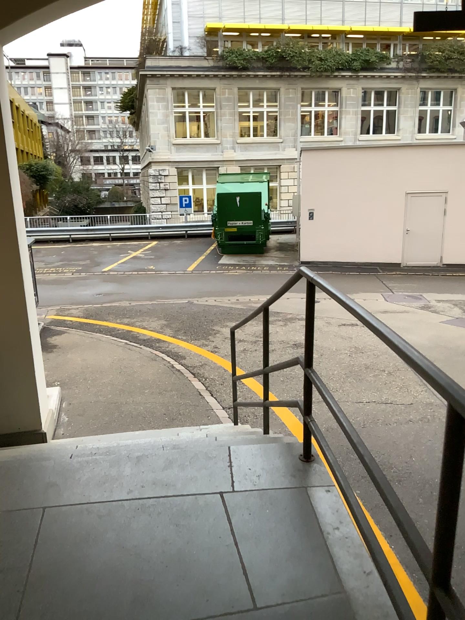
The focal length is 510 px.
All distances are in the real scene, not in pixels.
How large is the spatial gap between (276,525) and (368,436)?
2740 mm

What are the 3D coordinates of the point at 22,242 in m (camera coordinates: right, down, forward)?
(-1.68, -0.49, 4.12)

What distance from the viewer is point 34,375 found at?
169 inches

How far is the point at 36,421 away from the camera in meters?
4.32

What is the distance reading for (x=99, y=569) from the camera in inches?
72.3

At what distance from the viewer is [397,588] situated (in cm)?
150

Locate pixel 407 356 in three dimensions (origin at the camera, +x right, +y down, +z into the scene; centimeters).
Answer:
(40, 12, 116)

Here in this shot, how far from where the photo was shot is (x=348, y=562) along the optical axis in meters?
1.83

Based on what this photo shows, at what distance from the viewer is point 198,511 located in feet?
7.05

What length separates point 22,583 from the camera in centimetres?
177

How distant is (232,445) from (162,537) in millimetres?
785

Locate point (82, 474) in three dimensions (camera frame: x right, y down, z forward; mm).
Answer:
(-701, 806, 2418)

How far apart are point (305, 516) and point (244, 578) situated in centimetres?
43

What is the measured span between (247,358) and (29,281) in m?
2.04

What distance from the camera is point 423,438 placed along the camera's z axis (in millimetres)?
4598

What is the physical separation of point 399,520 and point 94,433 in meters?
3.29

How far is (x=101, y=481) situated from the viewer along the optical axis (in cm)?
236
